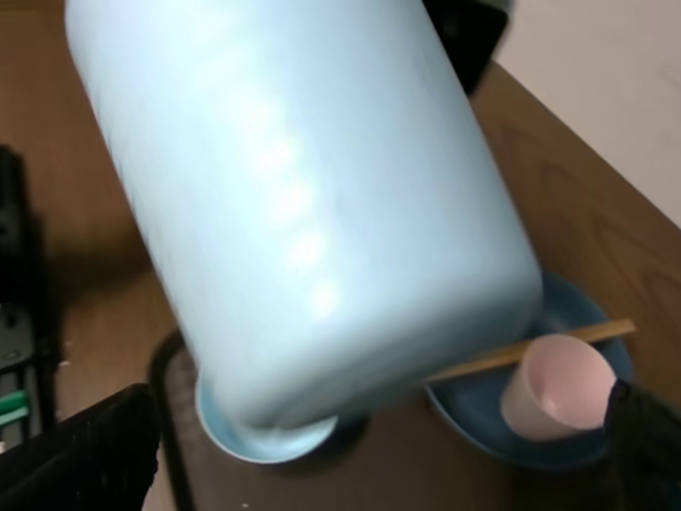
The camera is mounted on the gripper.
Please tell me the depth of the point at (542, 40) as seen from the camera. Report lengths in mm. Reply in plain English.

Measured from the camera, the point at (542, 40) is 690 mm away.

How much farther into the scene does the point at (659, 266) lie than the point at (168, 169) (mm)? Reply in plain English.

Relative to the camera, the point at (659, 266) is deeper than the point at (168, 169) by 459 mm.

What's the depth to the point at (412, 297) (mm)? Reply in plain English.

Relative to the camera, the point at (412, 297) sits at a depth of 69 mm.

If you measured straight from the point at (294, 129) to the point at (659, 266) with a ruler, what would you get (mm)? Reply in plain English.

The segment joining the point at (294, 129) and the point at (659, 266) has a length of 616 mm.

What depth does the camera see the point at (294, 129) at (mm)? Reply in plain English.

The estimated depth of the point at (294, 129) from the camera is 73 mm.

When you look at this picture and think about how far things are from the camera, which would you say is nearer, the point at (592, 469) or the point at (74, 192)? Reply in plain English.

Of the point at (592, 469) and the point at (74, 192), the camera is closer to the point at (592, 469).

How far is the point at (542, 40) to the point at (74, 192) (mm)? Reply in plain English.

The actual distance between the point at (542, 40) and the point at (74, 192) is close to 689 mm.

need distance the point at (412, 297) to the point at (592, 469)
Report lengths in mm. Reply in plain English.

The real-world distance between the point at (412, 297) and the point at (592, 469) is approximately 429 mm.

